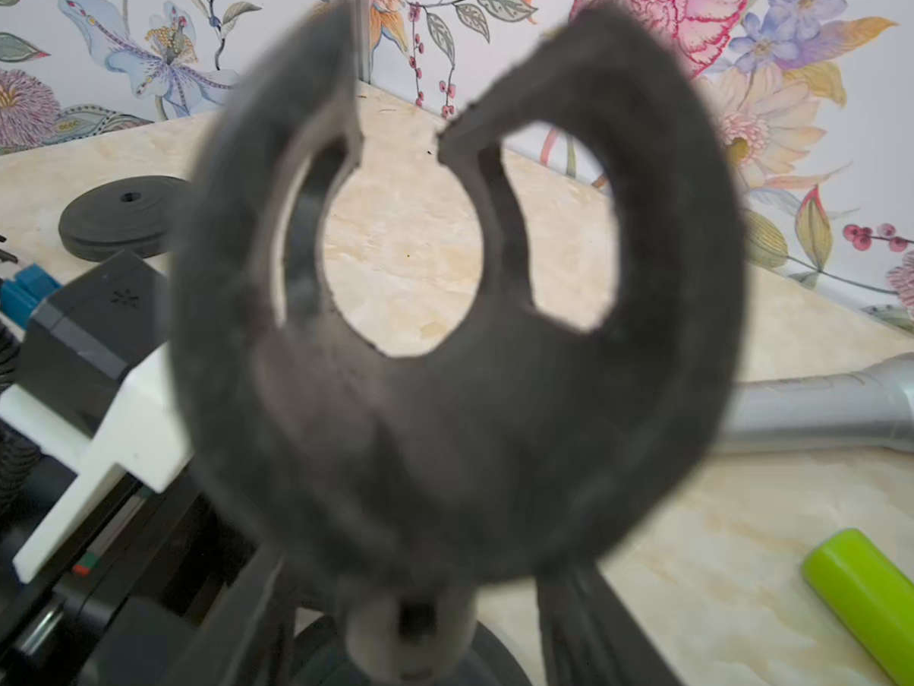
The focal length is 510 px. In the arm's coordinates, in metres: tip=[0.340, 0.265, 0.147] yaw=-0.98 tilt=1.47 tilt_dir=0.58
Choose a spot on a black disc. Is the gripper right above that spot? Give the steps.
Black disc: pixel (118, 217)
Spot straight below the gripper: below the image
Error right in the image ≈ -0.241 m
Error up in the image ≈ 0.316 m
Image right, in the arm's axes = (cos(yaw), sin(yaw)) = (cos(-0.98), sin(-0.98)) = (0.557, -0.830)
Image up, in the arm's axes = (-sin(yaw), cos(yaw)) = (0.830, 0.557)
Move = error right · image right + error up · image up = -0.241 · (0.557, -0.830) + 0.316 · (0.830, 0.557) = (0.128, 0.376) m
Target = tip + move = (0.340, 0.265) + (0.128, 0.376) = (0.468, 0.641) m
Length of the move = √(0.128² + 0.376²) = 0.397 m
Lined up (within 0.02 m)? 0.397 ≥ 0.02, so no
